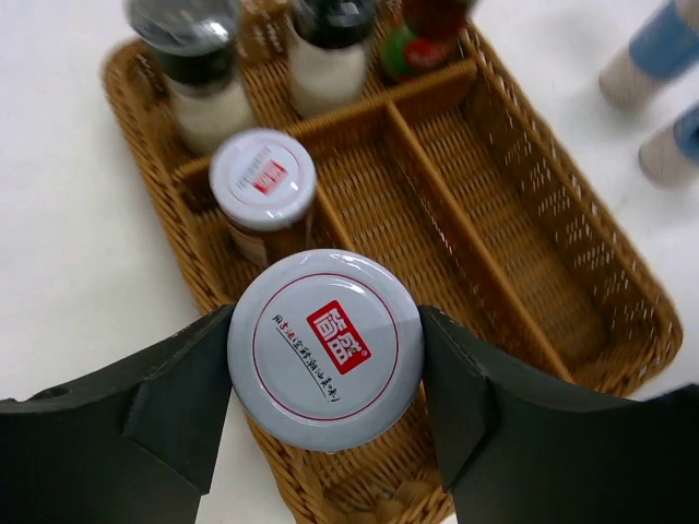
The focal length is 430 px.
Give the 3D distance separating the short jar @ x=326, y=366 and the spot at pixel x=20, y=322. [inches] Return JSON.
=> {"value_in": 11.7}
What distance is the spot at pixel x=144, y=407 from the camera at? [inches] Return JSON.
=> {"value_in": 3.1}
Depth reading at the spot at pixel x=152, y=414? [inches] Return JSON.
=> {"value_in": 3.2}
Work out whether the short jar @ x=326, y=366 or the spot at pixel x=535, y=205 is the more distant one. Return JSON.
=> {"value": "spot at pixel x=535, y=205"}
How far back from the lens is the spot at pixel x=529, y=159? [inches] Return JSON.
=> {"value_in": 13.6}
